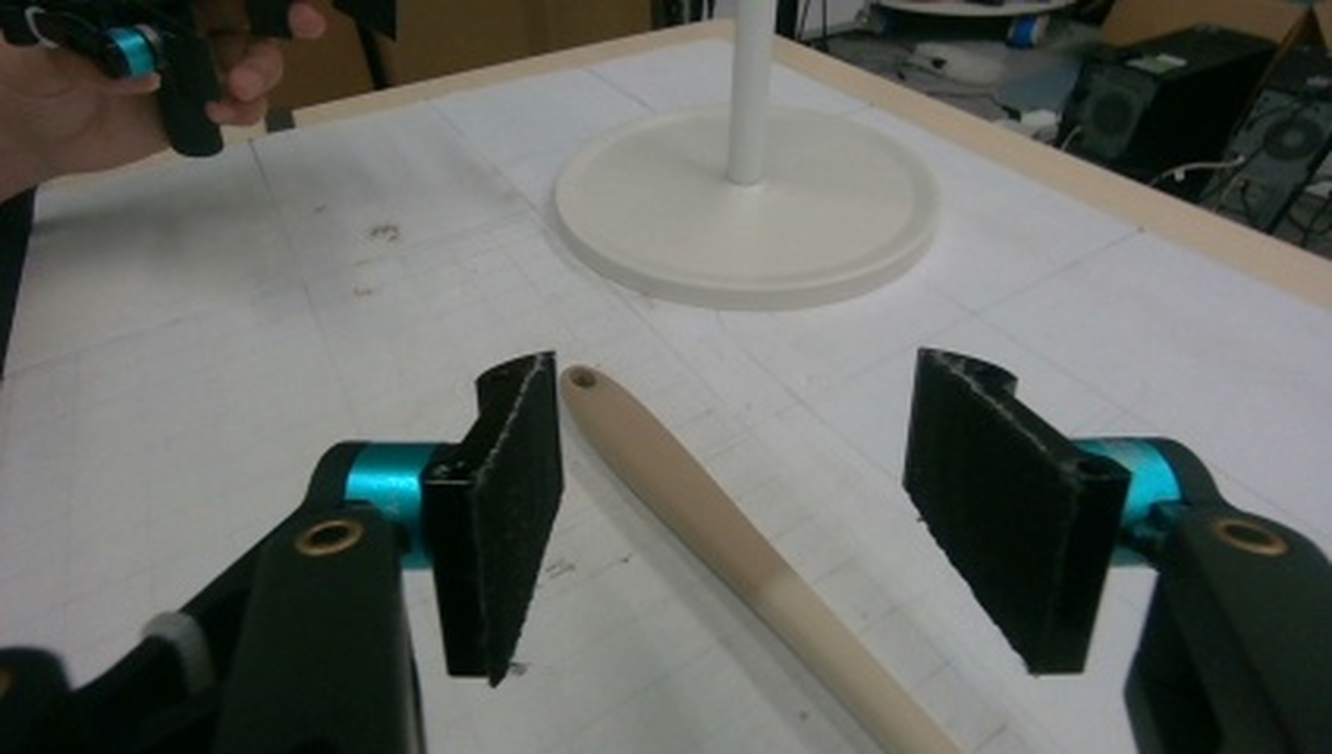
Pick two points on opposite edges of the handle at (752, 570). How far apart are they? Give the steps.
Real size: about 1.9 cm
Opposite edges: (729, 592), (775, 549)
Size in pixels = sqrt((775 - 729)^2 + (592 - 549)^2) = 63 px
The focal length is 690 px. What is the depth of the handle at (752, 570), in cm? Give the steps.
Depth = focal length * real size / size in pixels = 690 * 1.9 / 63 = 20.8 cm
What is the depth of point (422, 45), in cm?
174.5
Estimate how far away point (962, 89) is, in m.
2.129
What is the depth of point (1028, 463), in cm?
7.3
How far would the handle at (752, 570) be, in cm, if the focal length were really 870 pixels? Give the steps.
Depth = focal length * real size / size in pixels = 870 * 1.9 / 63 = 26.2 cm
